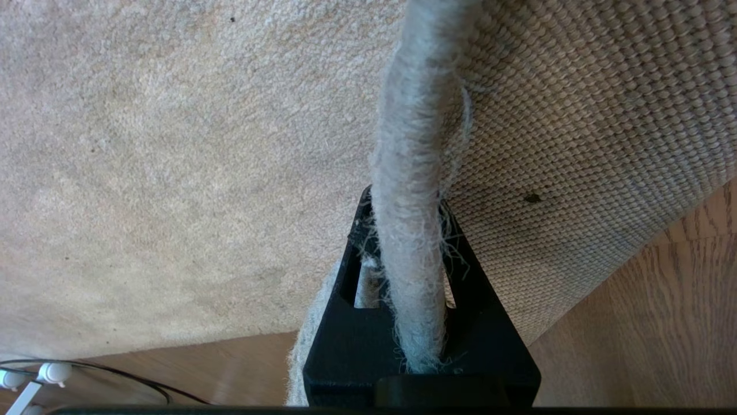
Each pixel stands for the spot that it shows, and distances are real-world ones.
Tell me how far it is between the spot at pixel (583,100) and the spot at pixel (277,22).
approx 15.1 cm

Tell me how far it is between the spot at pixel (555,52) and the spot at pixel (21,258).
approx 57.3 cm

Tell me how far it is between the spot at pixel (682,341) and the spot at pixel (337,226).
approx 40.8 cm

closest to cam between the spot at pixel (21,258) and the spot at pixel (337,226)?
The spot at pixel (337,226), by the look of it.

